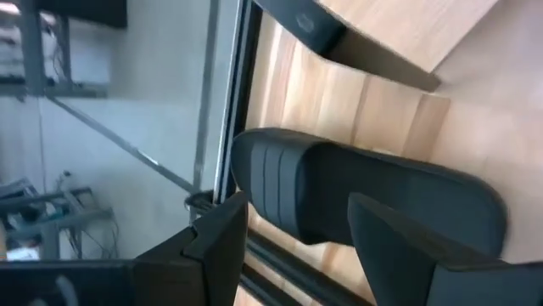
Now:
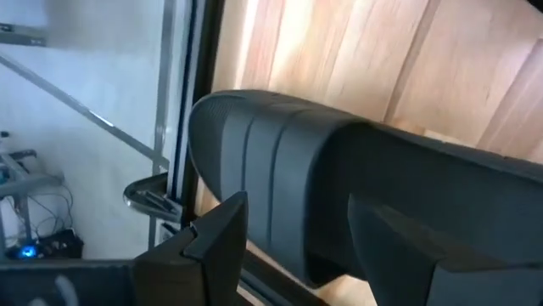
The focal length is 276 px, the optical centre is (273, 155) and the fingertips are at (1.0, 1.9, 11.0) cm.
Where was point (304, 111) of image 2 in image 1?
[297, 139]
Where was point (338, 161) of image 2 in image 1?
[319, 167]
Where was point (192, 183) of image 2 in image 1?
[231, 192]
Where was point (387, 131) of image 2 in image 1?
[345, 148]
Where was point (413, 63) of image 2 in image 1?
[362, 108]
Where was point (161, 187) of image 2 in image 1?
[211, 198]
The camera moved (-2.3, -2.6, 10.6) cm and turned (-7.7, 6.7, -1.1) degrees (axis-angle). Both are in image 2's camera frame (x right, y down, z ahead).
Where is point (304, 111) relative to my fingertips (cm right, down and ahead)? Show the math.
In image 1: (297, 139)
Lens distortion: small
With the camera's turn undone = (297, 139) rotated by (7.7, -6.7, 1.1) degrees = (265, 102)
Shift in x = 265 - 304 = -39 px
Pixels from centre = 265 - 273 = -8 px
Depth = (focal length · move right - pixels from centre · move ahead) / shift = (276 · (-2.3) - (-8) · 10.6) / (-39) = (-634.8 - (-84.8)) / (-39) = -550 / (-39) = 14.1 cm
Right of the camera = (x - centre x) · depth / focal length = (304 - 273) · 14.1 / 276 = 1.6 cm
Down from the camera = (y - centre y) · depth / focal length = (111 - 155) · 14.1 / 276 = -2.2 cm
From the fingertips = (right, down, depth) - fingertips = (1.6, -2.2, 14.1) - (1.0, 1.9, 11.0) = (0.6, -4.1, 3.1) cm
Would the fingertips close on that exact spot? no
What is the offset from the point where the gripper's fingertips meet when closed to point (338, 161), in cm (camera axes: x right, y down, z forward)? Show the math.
In image 1: (319, 167)
Lens distortion: small
With the camera's turn undone = (319, 167) rotated by (7.7, -6.7, 1.1) degrees = (286, 130)
Shift in x = 286 - 338 = -52 px
Pixels from centre = 286 - 273 = 13 px
Depth = (focal length · move right - pixels from centre · move ahead) / shift = (276 · (-2.3) - 13 · 10.6) / (-52) = (-634.8 - 137.8) / (-52) = -772.6 / (-52) = 14.9 cm
Right of the camera = (x - centre x) · depth / focal length = (338 - 273) · 14.9 / 276 = 3.5 cm
Down from the camera = (y - centre y) · depth / focal length = (161 - 155) · 14.9 / 276 = 0.3 cm
From the fingertips = (right, down, depth) - fingertips = (3.5, 0.3, 14.9) - (1.0, 1.9, 11.0) = (2.5, -1.6, 3.9) cm
Would the fingertips close on that exact spot? no
